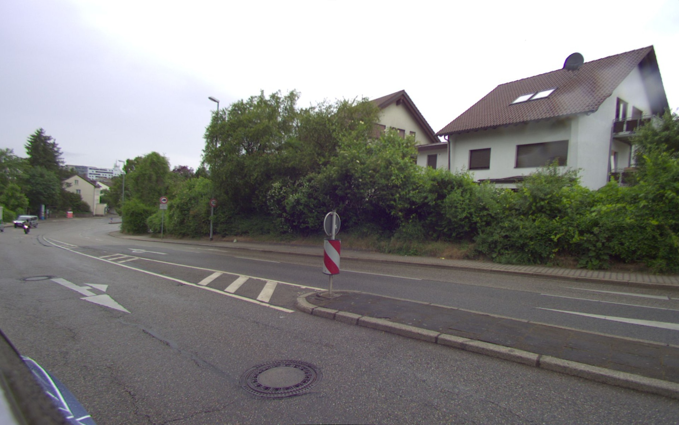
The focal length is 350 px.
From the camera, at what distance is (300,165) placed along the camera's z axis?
780 inches

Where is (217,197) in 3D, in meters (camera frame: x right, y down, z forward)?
(-8.84, -1.02, 26.67)

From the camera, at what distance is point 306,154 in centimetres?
1922

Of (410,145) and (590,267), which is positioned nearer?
(590,267)

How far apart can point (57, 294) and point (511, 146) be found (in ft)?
75.0

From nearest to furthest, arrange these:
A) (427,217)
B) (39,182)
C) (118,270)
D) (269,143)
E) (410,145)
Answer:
(118,270), (427,217), (410,145), (269,143), (39,182)

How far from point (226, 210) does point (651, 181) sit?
76.1 ft

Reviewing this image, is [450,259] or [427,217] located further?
[427,217]

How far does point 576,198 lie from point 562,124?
923 cm

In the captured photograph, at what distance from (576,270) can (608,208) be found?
215cm

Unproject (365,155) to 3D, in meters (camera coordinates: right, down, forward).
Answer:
(1.66, -2.85, 18.57)

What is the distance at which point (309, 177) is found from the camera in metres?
20.3

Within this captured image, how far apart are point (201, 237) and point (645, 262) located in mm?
26148

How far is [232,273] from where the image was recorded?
10.3 metres

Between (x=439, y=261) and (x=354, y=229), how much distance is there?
5660 millimetres

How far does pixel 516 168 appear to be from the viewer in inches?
847

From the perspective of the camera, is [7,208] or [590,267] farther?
[7,208]

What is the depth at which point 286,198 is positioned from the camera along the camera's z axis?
20.3 meters

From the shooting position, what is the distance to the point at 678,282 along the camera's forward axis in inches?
352

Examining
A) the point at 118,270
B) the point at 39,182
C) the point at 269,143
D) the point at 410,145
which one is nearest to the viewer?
the point at 118,270

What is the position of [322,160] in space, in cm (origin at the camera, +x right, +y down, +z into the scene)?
(-60, -253, 1799)

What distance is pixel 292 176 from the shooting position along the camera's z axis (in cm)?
2464

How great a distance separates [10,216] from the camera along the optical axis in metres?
62.5
